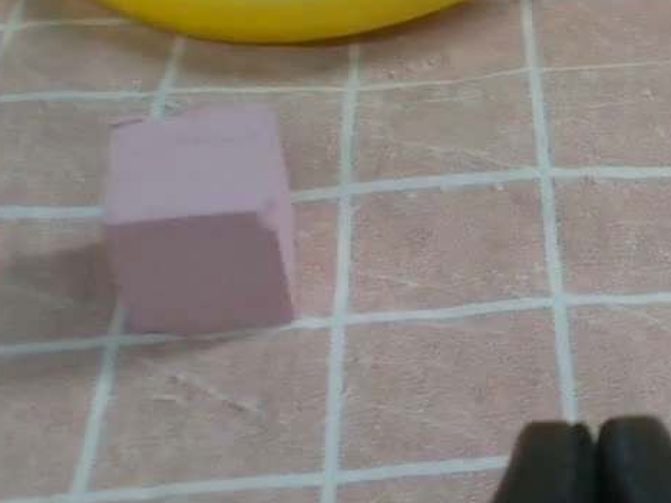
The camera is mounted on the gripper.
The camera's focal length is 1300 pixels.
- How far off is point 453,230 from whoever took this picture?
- That's 11.8 in.
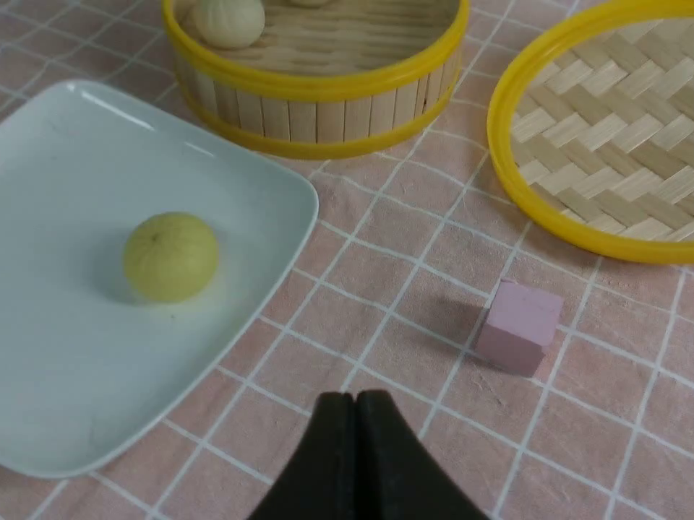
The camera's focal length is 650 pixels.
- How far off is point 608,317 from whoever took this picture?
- That's 15.3 in.
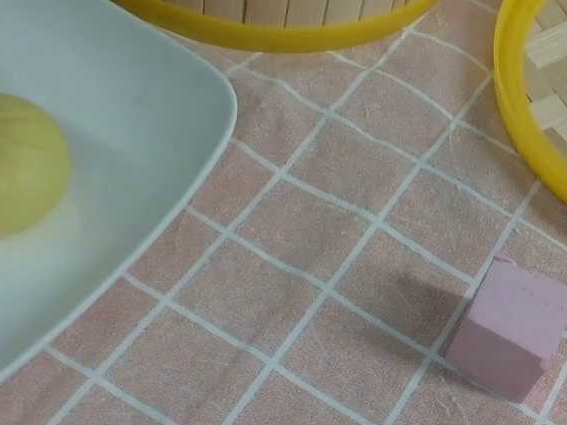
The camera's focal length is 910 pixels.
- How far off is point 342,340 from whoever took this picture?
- That's 13.6 in.
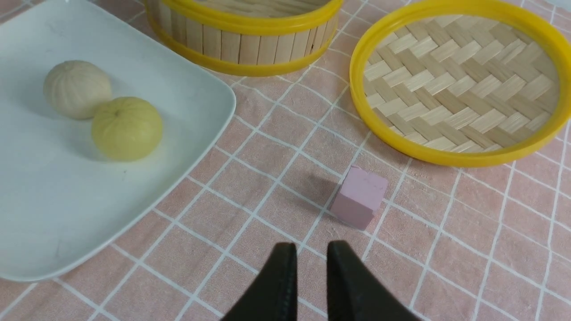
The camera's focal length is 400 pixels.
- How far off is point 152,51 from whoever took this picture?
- That's 16.2 in.
